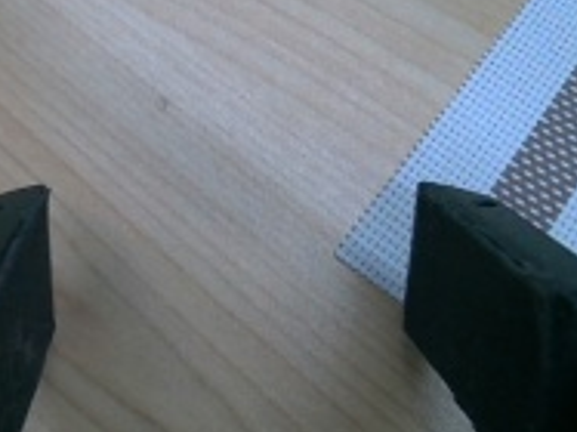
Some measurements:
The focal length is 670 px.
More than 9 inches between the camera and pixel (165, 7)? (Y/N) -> N.
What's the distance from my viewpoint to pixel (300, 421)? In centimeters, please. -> 10.7 centimeters.
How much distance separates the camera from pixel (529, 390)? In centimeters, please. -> 7.4 centimeters.
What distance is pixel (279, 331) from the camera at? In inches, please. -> 4.4 inches.
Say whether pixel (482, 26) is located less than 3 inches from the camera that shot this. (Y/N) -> N.
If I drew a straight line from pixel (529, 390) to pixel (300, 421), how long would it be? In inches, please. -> 1.7 inches.
